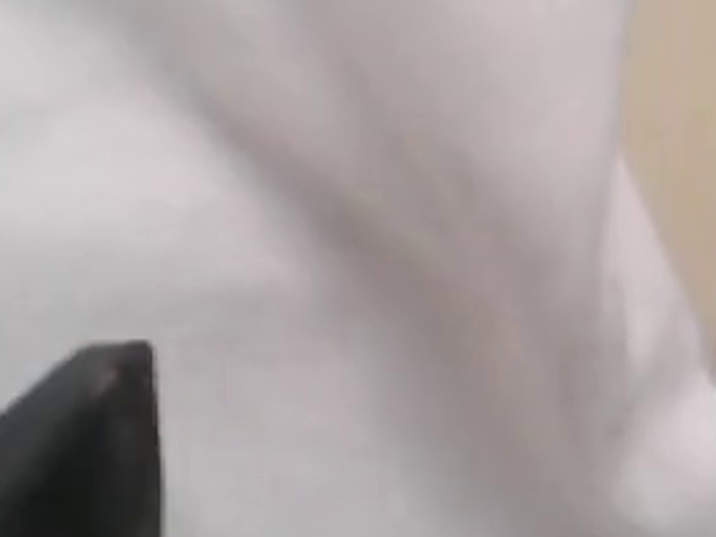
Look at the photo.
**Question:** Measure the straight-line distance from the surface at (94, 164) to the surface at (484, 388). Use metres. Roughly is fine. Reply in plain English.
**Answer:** Estimated: 0.05 m.

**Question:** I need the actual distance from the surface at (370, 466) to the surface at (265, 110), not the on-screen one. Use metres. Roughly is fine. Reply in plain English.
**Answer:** approx 0.05 m

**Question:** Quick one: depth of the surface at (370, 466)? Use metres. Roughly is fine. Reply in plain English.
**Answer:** It's roughly 0.16 m from the lens.

